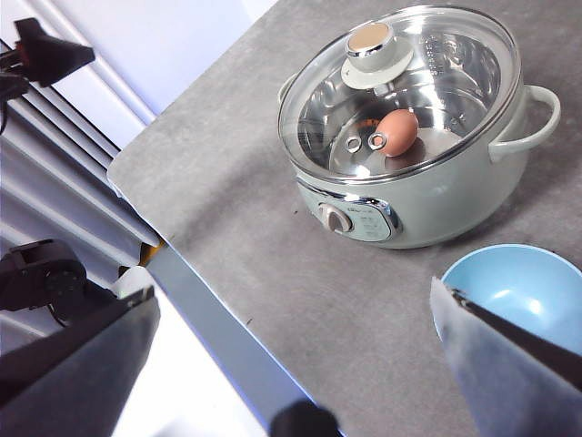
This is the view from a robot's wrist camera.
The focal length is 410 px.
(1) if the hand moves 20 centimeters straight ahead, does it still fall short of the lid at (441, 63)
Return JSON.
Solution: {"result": true}
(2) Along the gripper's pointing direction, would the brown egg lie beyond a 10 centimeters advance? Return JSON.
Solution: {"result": true}
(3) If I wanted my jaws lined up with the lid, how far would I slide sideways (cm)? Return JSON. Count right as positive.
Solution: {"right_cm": 15.5}
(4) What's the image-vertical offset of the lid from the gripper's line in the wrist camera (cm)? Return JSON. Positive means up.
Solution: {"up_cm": 6.6}
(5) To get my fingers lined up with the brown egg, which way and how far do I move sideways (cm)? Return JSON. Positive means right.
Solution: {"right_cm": 10.8}
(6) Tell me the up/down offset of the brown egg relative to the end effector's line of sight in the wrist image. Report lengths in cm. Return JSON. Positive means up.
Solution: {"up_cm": 0.4}
